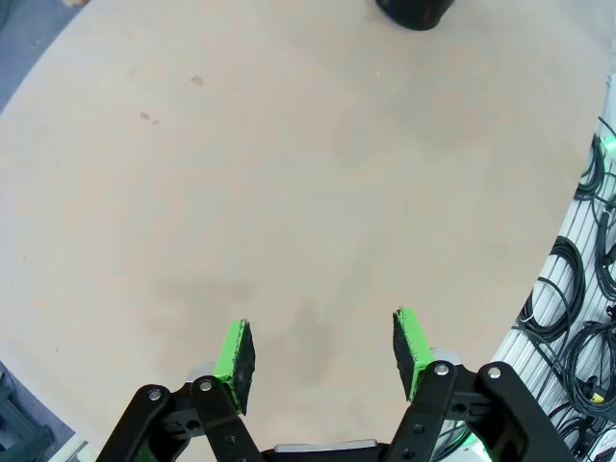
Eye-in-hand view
Operator: need distance the point at (513, 126) to the point at (111, 385)
Answer in centimeters. Leave out the unit.
Robot: 49.3
Operator: need distance the point at (322, 215) to the point at (258, 189)
Answer in centimeters. Leave out the unit.
Robot: 5.9
Operator: need distance the point at (372, 360) to the point at (380, 63)
Answer in centimeters. Leave out the unit.
Robot: 28.3
